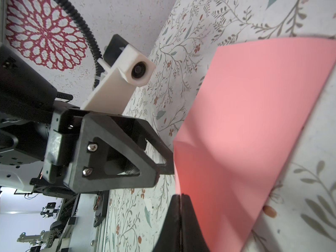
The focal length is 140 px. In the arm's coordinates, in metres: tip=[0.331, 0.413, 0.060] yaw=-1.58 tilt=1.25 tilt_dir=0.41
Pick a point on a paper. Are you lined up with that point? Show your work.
Paper: pixel (242, 122)
Going straight down, the gripper lands at: (215, 205)
Offset right in the image: about 0.041 m
Offset up in the image: about 0.053 m
Image right, in the arm's axes = (cos(yaw), sin(yaw)) = (cos(-1.58), sin(-1.58)) = (-0.009, -1.000)
Image up, in the arm's axes = (-sin(yaw), cos(yaw)) = (1.000, -0.009)
Move = offset right * image right + offset up * image up = 0.041 * (-0.009, -1.000) + 0.053 * (1.000, -0.009) = (0.053, -0.041) m
Target = tip + move = (0.331, 0.413) + (0.053, -0.041) = (0.384, 0.372) m
Length of the move = sqrt(0.053^2 + (-0.041)^2) = 0.067 m
Lined up (within 0.02 m)? 0.067 >= 0.02, so no
